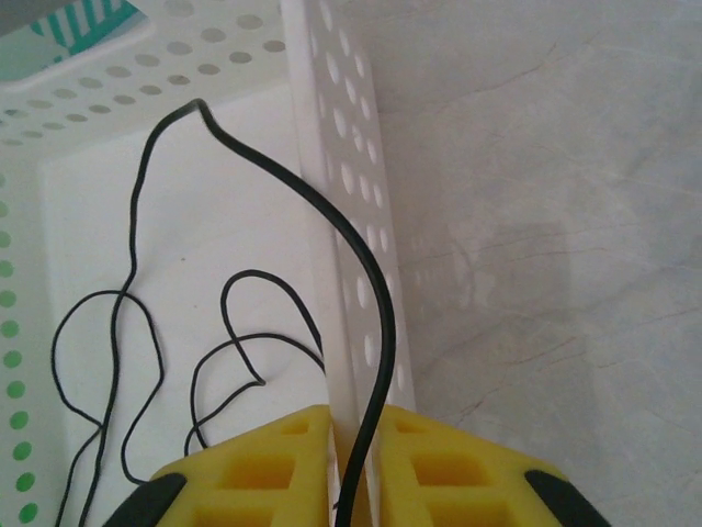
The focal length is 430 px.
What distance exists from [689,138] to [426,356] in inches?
4.24

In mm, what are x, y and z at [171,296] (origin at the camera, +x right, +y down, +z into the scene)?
(-80, 15, 198)

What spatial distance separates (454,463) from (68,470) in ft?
0.746

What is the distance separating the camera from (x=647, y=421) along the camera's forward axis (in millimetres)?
135

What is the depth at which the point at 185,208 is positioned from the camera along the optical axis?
19.4 cm

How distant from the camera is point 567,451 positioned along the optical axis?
0.468 ft

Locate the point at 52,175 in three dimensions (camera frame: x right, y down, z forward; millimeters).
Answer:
(-156, -48, 226)

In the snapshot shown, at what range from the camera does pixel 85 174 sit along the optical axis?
22.0 cm

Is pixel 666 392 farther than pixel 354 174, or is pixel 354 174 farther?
pixel 666 392

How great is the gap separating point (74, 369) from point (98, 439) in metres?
0.038

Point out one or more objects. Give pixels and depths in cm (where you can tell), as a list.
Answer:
- white basket (340, 165): 10.0 cm
- black cable (308, 193)

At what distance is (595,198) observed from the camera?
0.456 feet

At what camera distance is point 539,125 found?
0.474 feet

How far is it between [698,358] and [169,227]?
0.671 ft

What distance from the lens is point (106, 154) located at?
0.704ft

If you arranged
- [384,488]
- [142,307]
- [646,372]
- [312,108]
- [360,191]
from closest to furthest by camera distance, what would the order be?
[384,488]
[312,108]
[360,191]
[646,372]
[142,307]

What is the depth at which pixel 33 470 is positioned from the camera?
0.203 metres

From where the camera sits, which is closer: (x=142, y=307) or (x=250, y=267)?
(x=250, y=267)
